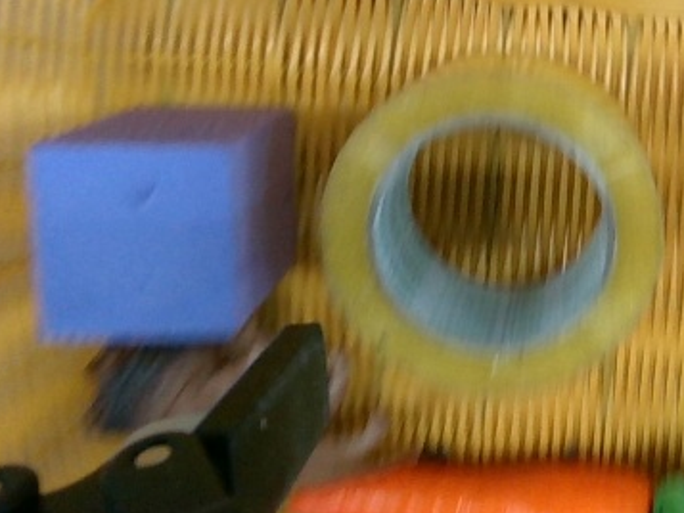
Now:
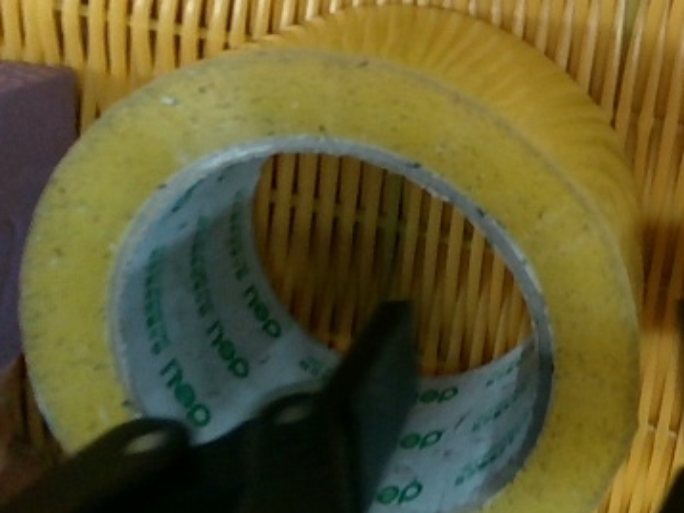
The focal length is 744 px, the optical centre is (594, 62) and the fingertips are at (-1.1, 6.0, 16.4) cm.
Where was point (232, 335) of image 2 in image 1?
[411, 253]
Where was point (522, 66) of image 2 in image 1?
[575, 80]
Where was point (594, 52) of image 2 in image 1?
[612, 68]
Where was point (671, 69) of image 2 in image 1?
[657, 73]
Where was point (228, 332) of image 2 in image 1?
[409, 250]
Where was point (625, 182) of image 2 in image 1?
[638, 142]
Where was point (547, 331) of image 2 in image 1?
[612, 210]
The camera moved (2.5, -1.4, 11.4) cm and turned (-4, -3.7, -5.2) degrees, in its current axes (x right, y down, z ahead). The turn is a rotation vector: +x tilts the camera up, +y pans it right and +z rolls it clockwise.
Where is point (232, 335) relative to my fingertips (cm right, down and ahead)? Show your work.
In image 1: (411, 253)
Lens distortion: small
Without the rotation = (411, 253) rotated by (4, 3.7, 5.2) degrees = (450, 182)
Shift in x = 450 − 232 = 218 px
Pixels from centre = 450 − 594 = -144 px
Depth = (focal length × move right − pixels from centre × move ahead) / shift = (744 × 2.5 − (-144) × 11.4) / 218 = (1860 − (-1641.6)) / 218 = 3501.6 / 218 = 16.1 cm
Right of the camera = (x − centre x) × depth / focal length = (232 − 594) × 16.1 / 744 = -7.8 cm
Down from the camera = (y − centre y) × depth / focal length = (335 − 62) × 16.1 / 744 = 5.9 cm
Offset = (right, down, depth) − fingertips = (-7.8, 5.9, 16.1) − (-1.1, 6.0, 16.4) = (-6.7, -0.1, -0.3) cm
Between the fingers? no
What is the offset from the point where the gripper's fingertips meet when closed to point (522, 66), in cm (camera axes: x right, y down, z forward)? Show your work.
In image 1: (575, 80)
Lens distortion: small
Without the rotation = (575, 80) rotated by (4, 3.7, 5.2) degrees = (624, 28)
Shift in x = 624 − 522 = 102 px
Pixels from centre = 624 − 594 = 30 px
Depth = (focal length × move right − pixels from centre × move ahead) / shift = (744 × 2.5 − 30 × 11.4) / 102 = (1860 − 342) / 102 = 1518 / 102 = 14.9 cm
Right of the camera = (x − centre x) × depth / focal length = (522 − 594) × 14.9 / 744 = -1.4 cm
Down from the camera = (y − centre y) × depth / focal length = (66 − 62) × 14.9 / 744 = 0.1 cm
Offset = (right, down, depth) − fingertips = (-1.4, 0.1, 14.9) − (-1.1, 6.0, 16.4) = (-0.3, -5.9, -1.5) cm
Between the fingers? no
